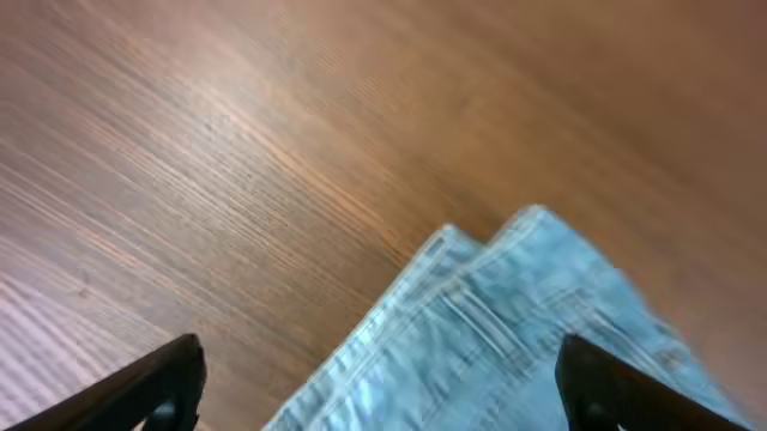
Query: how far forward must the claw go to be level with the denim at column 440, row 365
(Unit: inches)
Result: About 3.2 inches along the axis.
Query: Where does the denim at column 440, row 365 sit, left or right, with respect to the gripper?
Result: Right, judging by the image.
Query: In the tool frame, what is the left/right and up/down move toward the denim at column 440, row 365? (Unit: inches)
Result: Go 1.2 inches to the right and 3.6 inches down.
